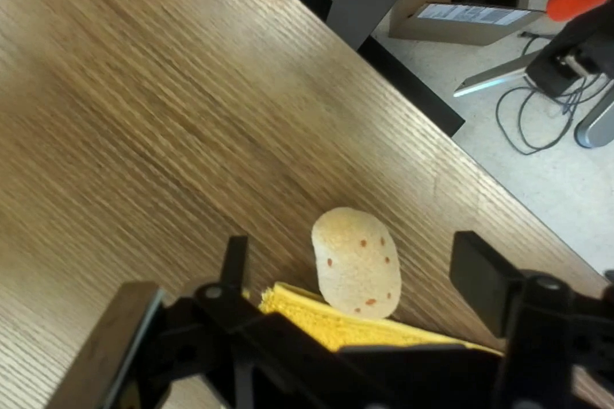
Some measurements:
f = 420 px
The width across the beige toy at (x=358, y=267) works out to 4 cm.
